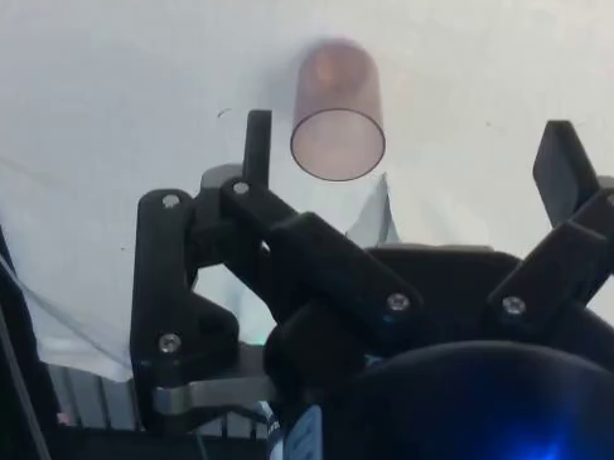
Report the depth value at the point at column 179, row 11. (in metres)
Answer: 0.582
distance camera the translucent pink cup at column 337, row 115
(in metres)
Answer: 0.531
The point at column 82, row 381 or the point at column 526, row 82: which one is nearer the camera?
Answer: point at column 526, row 82
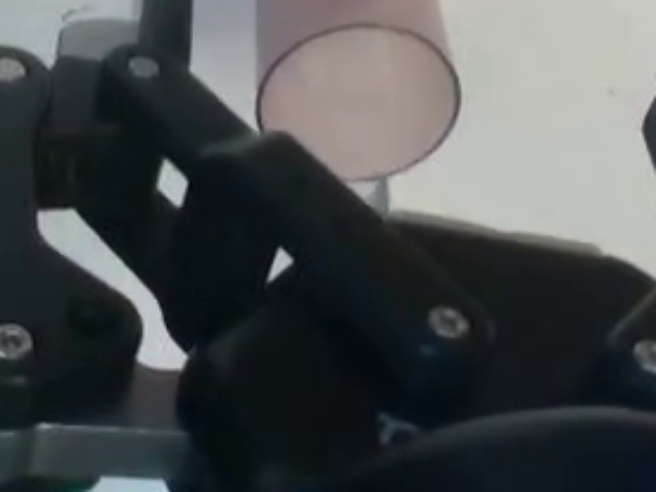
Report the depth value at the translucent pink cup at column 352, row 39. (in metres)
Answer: 0.465
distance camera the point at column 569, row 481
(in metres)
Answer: 0.115
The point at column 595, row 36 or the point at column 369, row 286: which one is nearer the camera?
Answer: point at column 369, row 286
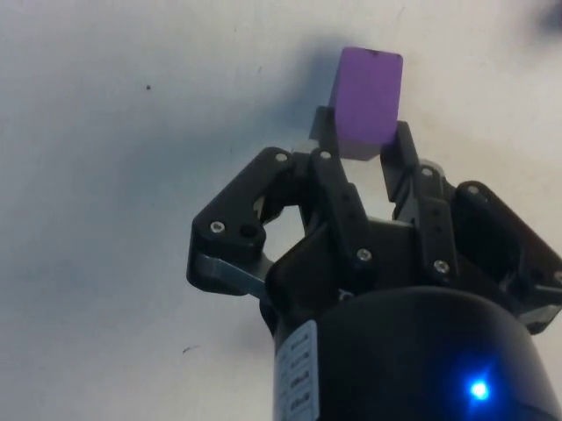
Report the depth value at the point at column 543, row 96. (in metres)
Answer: 0.290
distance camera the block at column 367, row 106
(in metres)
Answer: 0.217
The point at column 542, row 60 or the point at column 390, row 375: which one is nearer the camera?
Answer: point at column 390, row 375
